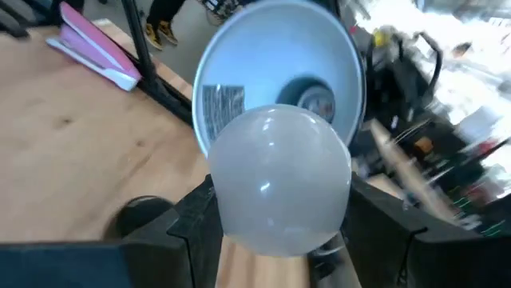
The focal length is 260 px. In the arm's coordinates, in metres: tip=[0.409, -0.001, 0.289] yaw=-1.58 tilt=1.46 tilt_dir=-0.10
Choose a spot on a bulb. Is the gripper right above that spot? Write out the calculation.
Bulb: pixel (279, 158)
Spot straight below the gripper: below the image
Offset right in the image ≈ -0.018 m
Offset up in the image ≈ -0.015 m, after correcting for the viewing angle (in raw pixels, the point is above the landing spot)
Image right, in the arm's axes = (cos(yaw), sin(yaw)) = (cos(-1.58), sin(-1.58)) = (-0.009, -1.000)
Image up, in the arm's axes = (-sin(yaw), cos(yaw)) = (1.000, -0.009)
Move = offset right × image right + offset up × image up = -0.018 × (-0.009, -1.000) + (-0.015) × (1.000, -0.009) = (-0.015, 0.018) m
Goal = tip + move = (0.409, -0.001) + (-0.015, 0.018) = (0.394, 0.017) m
Length of the move = √((-0.015)² + 0.018²) = 0.023 m
Lined up (within 0.02 m)? 0.023 ≥ 0.02, so no
